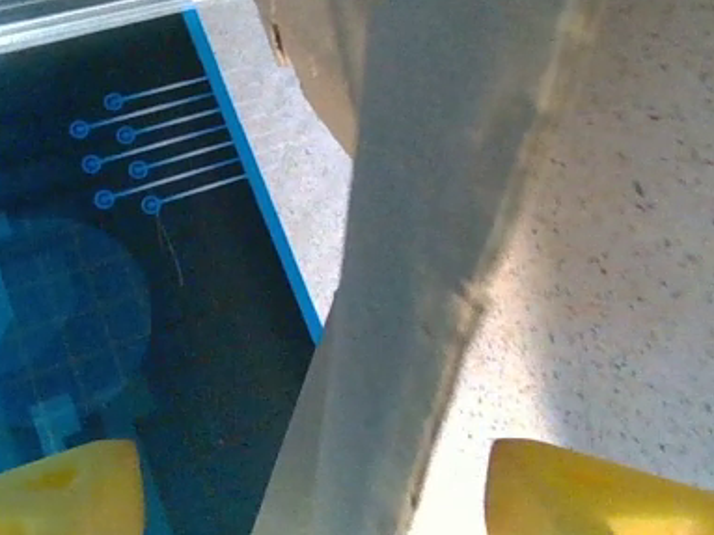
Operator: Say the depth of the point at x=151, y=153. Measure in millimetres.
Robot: Looks like 683 mm.
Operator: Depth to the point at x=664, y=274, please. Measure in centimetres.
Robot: It's roughly 25 cm from the lens.
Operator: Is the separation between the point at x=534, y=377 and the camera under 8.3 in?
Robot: No
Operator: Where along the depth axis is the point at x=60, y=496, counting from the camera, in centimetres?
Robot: 8 cm from the camera.
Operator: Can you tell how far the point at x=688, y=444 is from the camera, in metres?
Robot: Close to 0.27 m.
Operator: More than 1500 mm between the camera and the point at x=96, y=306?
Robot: No
